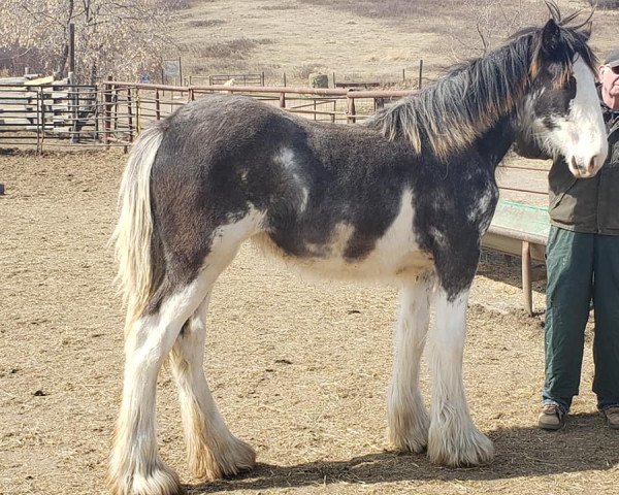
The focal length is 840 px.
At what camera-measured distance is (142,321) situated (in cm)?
362

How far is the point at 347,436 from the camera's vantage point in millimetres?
4355

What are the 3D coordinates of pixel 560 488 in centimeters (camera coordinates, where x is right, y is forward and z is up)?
(113, 377, -108)

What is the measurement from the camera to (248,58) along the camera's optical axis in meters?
50.6

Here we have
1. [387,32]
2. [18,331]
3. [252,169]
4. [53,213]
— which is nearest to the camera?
[252,169]

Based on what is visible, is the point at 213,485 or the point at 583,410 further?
the point at 583,410

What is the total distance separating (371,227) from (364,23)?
62459 millimetres

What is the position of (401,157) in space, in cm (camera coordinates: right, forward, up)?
(42, 378, 41)

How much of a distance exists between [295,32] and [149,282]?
58791mm

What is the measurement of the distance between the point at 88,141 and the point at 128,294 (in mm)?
15321

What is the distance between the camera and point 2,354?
5.55m

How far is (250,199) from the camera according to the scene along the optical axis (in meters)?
3.60

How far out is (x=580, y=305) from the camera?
4.49 m

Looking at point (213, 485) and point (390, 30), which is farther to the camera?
point (390, 30)

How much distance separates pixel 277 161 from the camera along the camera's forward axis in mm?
3617

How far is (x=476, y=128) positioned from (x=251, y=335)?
2.73 metres

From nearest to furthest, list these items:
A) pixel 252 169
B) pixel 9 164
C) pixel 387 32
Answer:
pixel 252 169 < pixel 9 164 < pixel 387 32

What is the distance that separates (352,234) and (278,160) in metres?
0.47

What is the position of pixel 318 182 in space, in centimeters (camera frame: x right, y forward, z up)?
(4, 366, 29)

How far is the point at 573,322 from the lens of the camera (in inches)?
177

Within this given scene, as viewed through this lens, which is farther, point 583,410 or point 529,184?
point 529,184

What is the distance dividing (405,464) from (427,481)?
0.23 metres

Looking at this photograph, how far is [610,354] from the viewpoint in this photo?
458 cm
